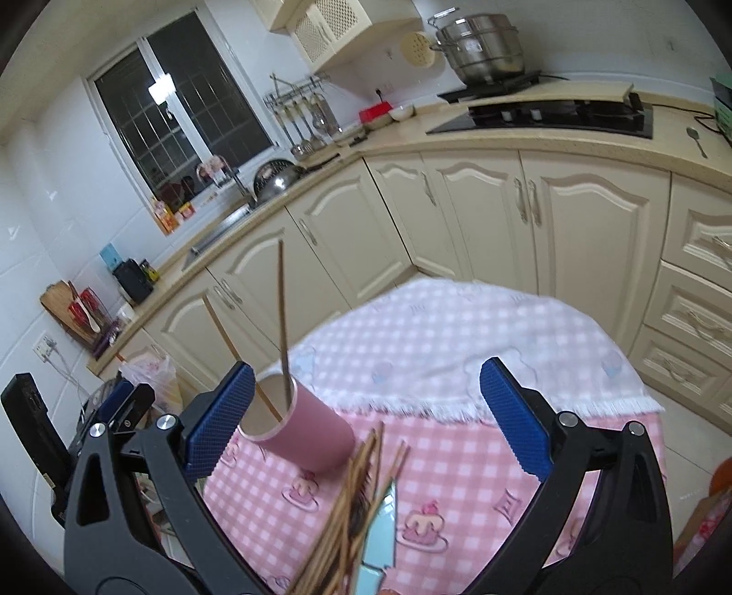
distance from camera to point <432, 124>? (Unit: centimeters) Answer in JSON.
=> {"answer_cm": 103.5}
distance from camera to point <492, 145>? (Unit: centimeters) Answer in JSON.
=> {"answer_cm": 63.9}
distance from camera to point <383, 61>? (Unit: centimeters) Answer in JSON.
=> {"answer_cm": 132.0}
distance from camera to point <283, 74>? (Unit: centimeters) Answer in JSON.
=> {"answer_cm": 135.8}
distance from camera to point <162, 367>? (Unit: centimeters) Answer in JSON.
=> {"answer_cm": 94.9}
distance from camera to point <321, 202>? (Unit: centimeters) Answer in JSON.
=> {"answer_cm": 121.3}
